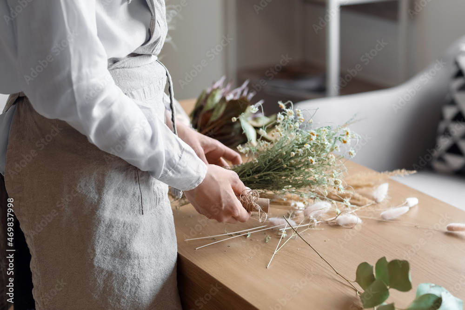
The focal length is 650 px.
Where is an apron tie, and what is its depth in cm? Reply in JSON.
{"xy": [173, 120], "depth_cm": 148.9}
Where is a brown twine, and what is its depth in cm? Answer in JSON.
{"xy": [252, 203], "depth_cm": 147.7}
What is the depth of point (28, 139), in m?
1.318
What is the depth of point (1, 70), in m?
1.237
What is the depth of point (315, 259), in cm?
146.0
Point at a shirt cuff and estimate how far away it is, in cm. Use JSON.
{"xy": [186, 171], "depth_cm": 129.1}
